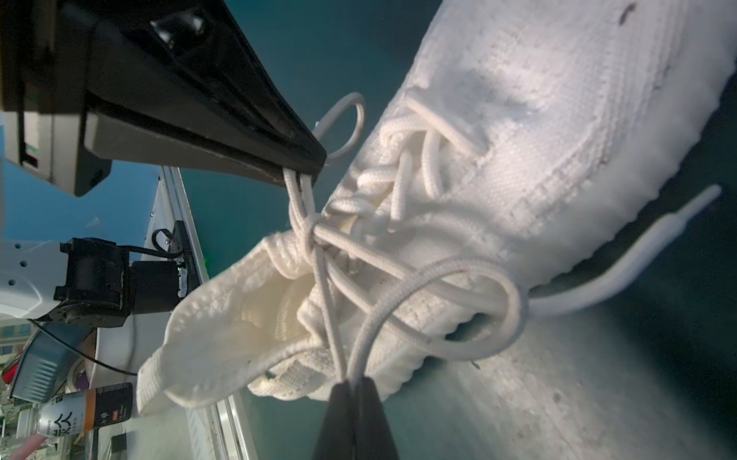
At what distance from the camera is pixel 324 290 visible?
121 millimetres

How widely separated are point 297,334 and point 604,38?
0.138 m

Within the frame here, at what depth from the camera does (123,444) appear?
0.715m

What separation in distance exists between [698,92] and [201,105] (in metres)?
0.140

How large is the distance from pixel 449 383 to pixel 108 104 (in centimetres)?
16.9

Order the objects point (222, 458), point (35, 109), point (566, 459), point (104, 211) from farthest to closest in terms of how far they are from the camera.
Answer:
point (104, 211) → point (222, 458) → point (566, 459) → point (35, 109)

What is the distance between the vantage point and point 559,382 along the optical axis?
0.132 meters

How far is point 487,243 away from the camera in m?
0.122

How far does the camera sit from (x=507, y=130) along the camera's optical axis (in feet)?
0.367

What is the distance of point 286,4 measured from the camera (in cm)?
29.7

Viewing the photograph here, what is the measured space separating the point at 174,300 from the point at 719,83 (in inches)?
19.58

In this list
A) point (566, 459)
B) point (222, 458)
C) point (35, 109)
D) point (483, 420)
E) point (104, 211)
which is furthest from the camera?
point (104, 211)

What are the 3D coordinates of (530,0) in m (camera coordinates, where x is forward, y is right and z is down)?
(0.113, 0.053, -0.071)

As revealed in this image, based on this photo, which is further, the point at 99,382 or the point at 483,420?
the point at 99,382

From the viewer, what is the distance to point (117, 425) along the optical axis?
2.373 ft

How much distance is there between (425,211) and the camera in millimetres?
127

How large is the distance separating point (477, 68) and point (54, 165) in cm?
15.7

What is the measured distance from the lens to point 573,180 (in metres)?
0.105

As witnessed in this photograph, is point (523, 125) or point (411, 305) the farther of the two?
point (411, 305)

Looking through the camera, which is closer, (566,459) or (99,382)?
(566,459)

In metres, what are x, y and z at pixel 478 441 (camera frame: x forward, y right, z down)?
(0.154, 0.045, 0.081)

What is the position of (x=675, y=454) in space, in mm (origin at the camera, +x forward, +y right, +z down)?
(110, 86, 59)

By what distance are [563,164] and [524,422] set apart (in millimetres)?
92
